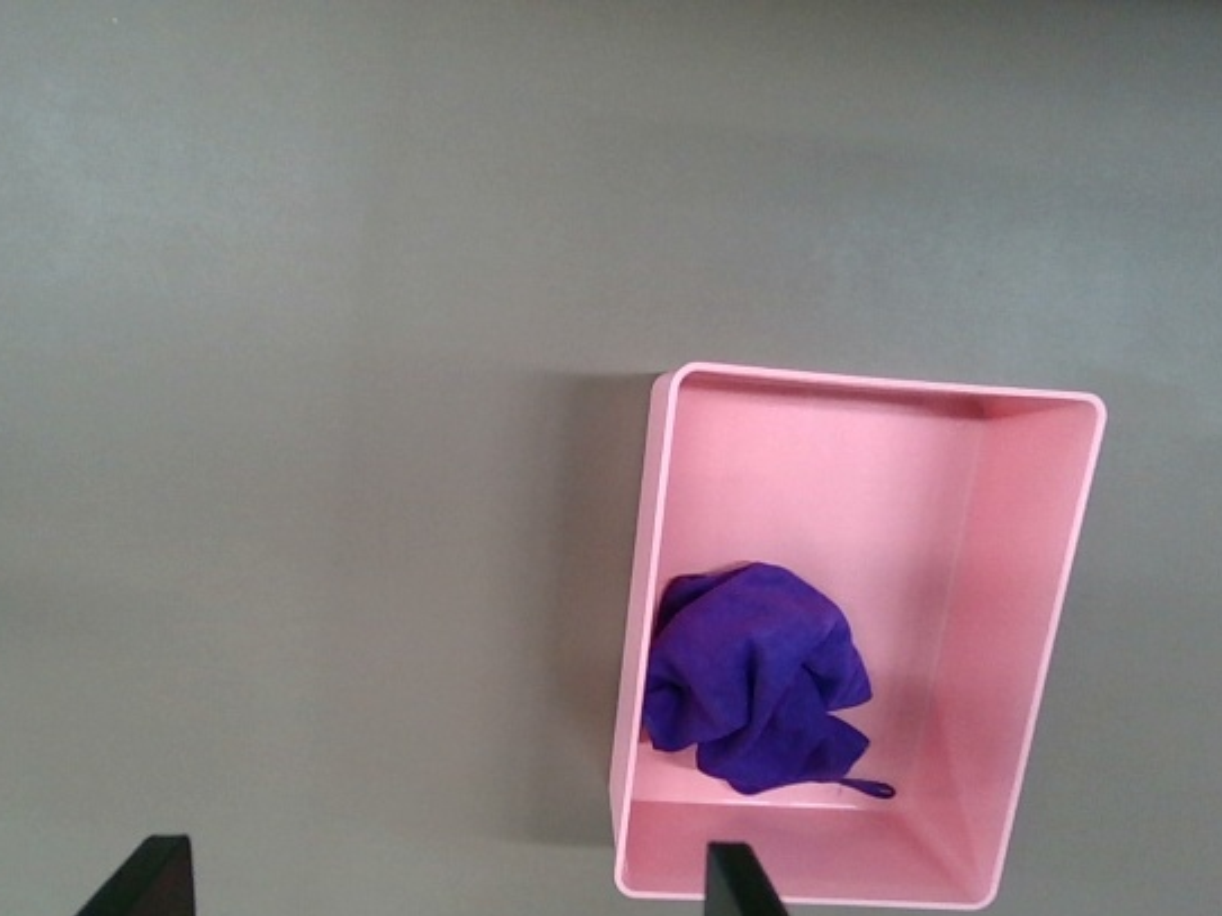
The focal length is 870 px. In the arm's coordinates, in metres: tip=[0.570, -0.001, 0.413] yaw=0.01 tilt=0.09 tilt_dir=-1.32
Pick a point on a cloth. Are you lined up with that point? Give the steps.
Cloth: pixel (752, 662)
Where the gripper would land: (478, 505)
Gap right in the image ≈ 0.166 m
Gap up in the image ≈ -0.091 m
Image right, in the arm's axes = (cos(yaw), sin(yaw)) = (cos(0.01), sin(0.01)) = (1.000, 0.010)
Image up, in the arm's axes = (-sin(yaw), cos(yaw)) = (-0.010, 1.000)
Move = gap right × image right + gap up × image up = 0.166 × (1.000, 0.010) + (-0.091) × (-0.010, 1.000) = (0.167, -0.089) m
Target = tip + move = (0.570, -0.001) + (0.167, -0.089) = (0.737, -0.090) m
Distance to move = √(0.167² + (-0.089)²) = 0.189 m
Lined up (within 0.02 m)? 0.189 ≥ 0.02, so no
